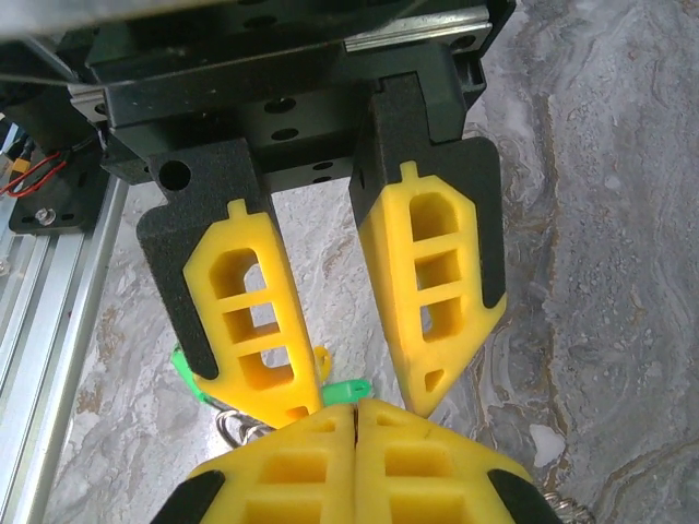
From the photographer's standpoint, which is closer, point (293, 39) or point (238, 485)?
point (238, 485)

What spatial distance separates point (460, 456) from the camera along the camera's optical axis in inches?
2.65

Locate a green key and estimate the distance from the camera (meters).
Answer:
[352, 389], 0.253 meters

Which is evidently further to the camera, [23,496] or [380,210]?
[23,496]

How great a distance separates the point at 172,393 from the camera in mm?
272

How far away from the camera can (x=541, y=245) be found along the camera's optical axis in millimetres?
278

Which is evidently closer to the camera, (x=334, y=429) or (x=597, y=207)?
(x=334, y=429)

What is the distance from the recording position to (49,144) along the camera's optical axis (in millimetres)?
343

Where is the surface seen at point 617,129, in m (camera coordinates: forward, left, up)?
(0.306, -0.193, 0.097)

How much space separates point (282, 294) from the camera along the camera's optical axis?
3.65 inches

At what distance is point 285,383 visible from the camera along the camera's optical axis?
0.324 ft

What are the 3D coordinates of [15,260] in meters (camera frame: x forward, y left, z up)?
(0.331, 0.263, 0.002)

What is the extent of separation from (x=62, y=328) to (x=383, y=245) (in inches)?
11.80

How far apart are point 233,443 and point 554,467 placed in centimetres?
18.2

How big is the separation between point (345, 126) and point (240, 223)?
3.8 cm

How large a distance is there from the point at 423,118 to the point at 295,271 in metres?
0.215

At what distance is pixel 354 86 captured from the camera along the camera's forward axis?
89 millimetres

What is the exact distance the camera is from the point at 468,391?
249mm
